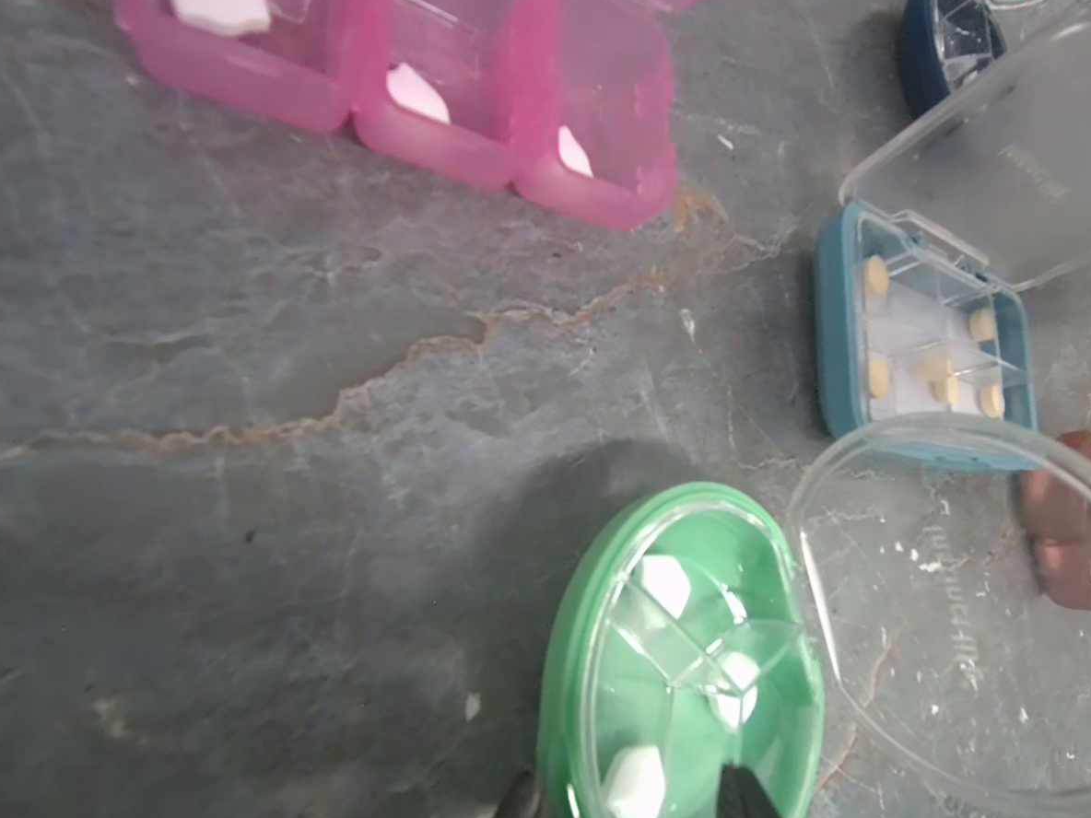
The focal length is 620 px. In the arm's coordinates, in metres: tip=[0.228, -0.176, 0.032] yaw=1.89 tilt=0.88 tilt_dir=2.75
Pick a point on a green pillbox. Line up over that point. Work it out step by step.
Green pillbox: at (590, 632)
Going straight down, the gripper lands at: (609, 777)
Offset right in the image ≈ -0.003 m
Offset up in the image ≈ 0.021 m
Image right, in the arm's axes = (cos(yaw), sin(yaw)) = (cos(1.89), sin(1.89)) = (-0.314, 0.949)
Image up, in the arm's axes = (-sin(yaw), cos(yaw)) = (-0.949, -0.314)
Move = offset right × image right + offset up × image up = -0.003 × (-0.314, 0.949) + 0.021 × (-0.949, -0.314) = (-0.019, -0.009) m
Goal = tip + move = (0.228, -0.176) + (-0.019, -0.009) = (0.209, -0.185) m
Distance to move = √((-0.019)² + (-0.009)²) = 0.021 m
Lined up to begin with (within 0.02 m)? 0.021 ≥ 0.02, so no
